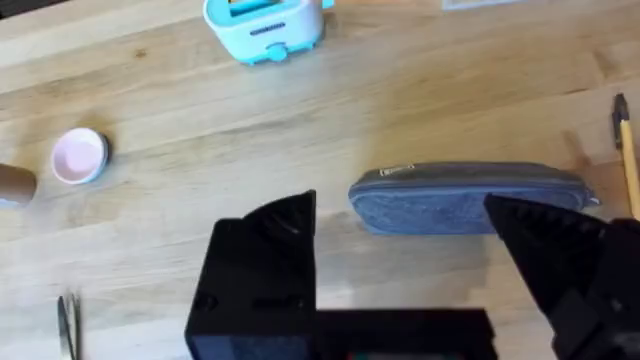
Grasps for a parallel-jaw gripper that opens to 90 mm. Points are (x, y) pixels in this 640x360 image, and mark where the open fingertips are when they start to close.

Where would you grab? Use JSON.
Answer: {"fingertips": [[72, 187], [97, 129]]}

